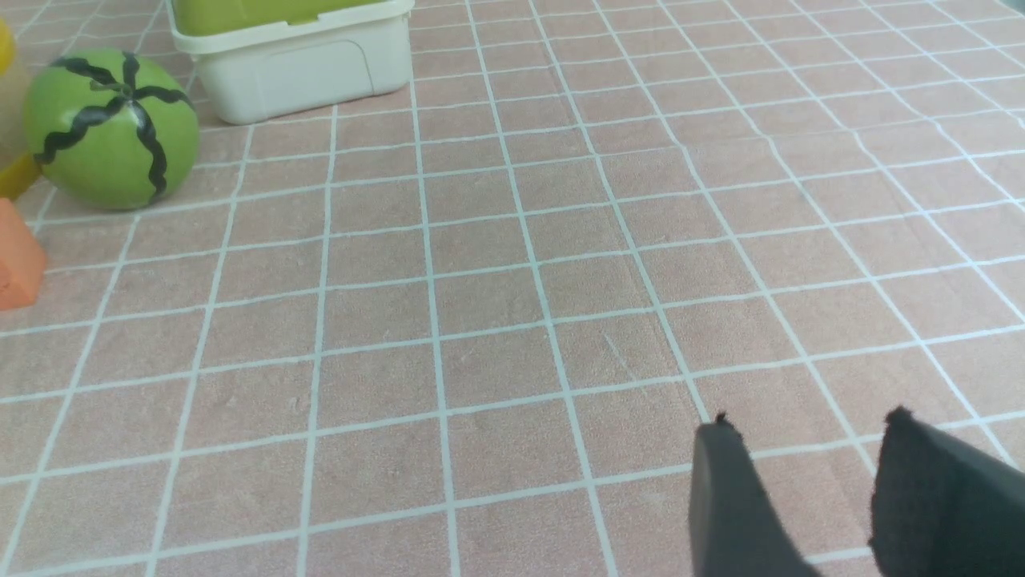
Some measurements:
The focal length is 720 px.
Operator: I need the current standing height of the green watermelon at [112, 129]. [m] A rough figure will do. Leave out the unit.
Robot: 0.07
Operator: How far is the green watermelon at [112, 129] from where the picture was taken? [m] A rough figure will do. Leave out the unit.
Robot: 0.34
